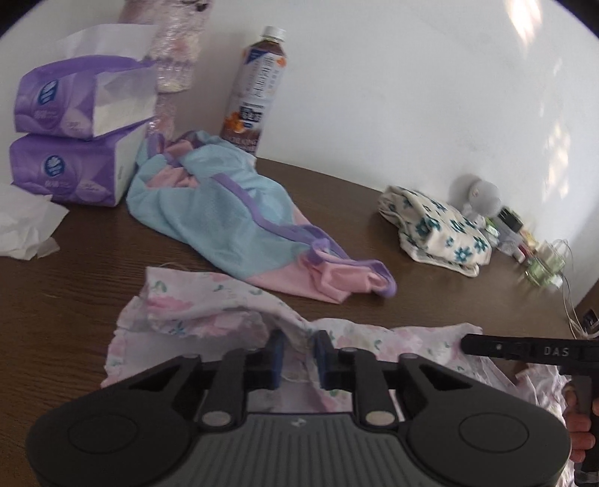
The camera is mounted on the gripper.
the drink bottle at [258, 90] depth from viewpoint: 316 mm
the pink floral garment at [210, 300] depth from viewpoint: 141 mm
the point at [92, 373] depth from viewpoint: 121 mm
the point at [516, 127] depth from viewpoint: 436 mm
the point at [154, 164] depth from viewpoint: 260 mm
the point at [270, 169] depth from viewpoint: 407 mm
